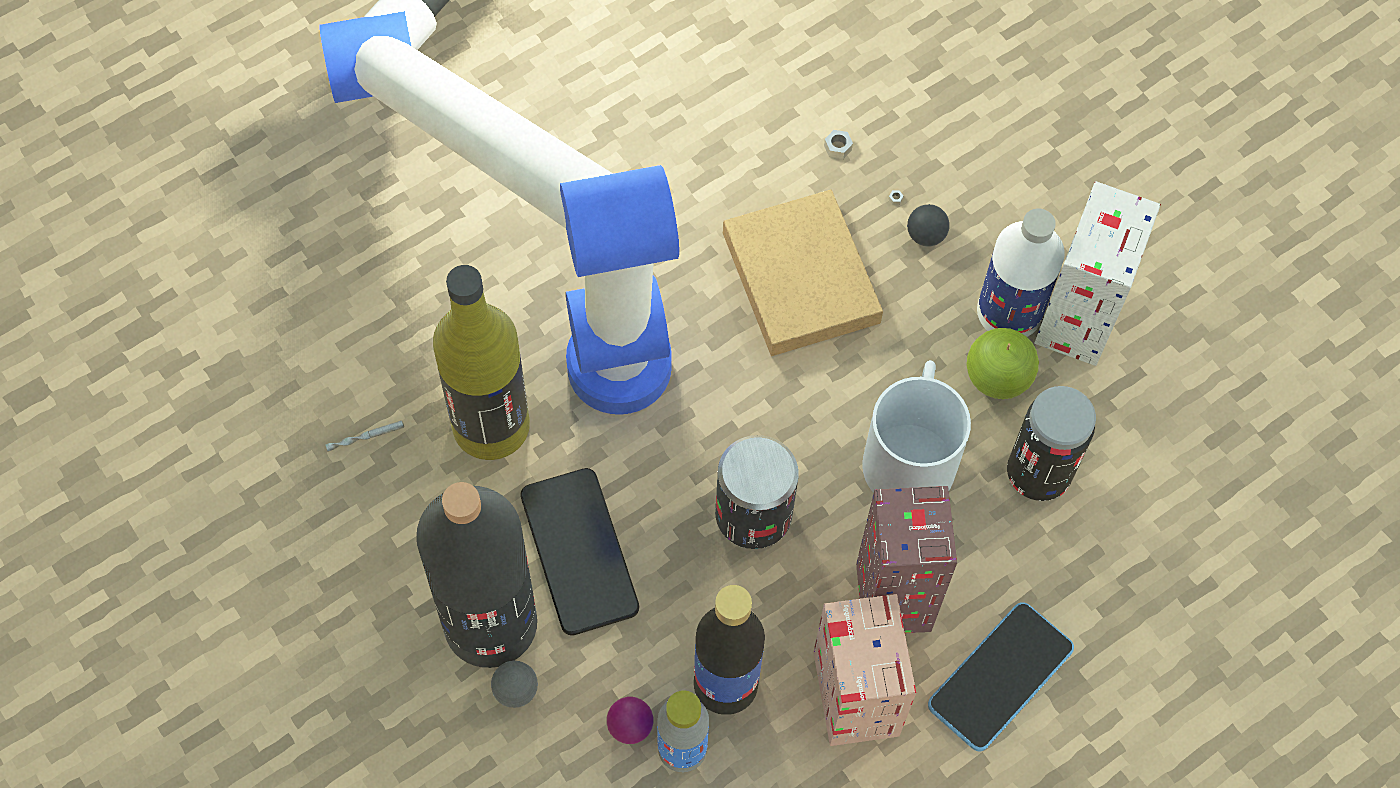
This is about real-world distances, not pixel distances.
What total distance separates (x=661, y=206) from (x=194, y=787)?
2.261 ft

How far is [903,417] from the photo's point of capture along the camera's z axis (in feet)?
6.579

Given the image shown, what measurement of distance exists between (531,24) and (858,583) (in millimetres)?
714

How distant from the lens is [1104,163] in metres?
2.155

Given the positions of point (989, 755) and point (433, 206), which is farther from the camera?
point (433, 206)

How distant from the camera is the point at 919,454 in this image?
2.009 meters

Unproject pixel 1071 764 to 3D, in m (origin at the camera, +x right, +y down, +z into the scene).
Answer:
(0.340, 0.339, 1.887)

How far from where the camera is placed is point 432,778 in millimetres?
1872

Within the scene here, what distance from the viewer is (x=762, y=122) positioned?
7.116ft

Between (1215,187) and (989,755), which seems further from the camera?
(1215,187)

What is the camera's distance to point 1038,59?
2208 millimetres

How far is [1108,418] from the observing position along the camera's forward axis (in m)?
2.033

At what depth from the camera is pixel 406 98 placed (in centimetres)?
193.6

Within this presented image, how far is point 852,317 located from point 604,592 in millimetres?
371

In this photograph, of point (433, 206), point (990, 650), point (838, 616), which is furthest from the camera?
point (433, 206)

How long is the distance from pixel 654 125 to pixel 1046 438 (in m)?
0.566

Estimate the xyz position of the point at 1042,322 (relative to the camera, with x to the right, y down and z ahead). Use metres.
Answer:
(0.335, -0.070, 2.022)
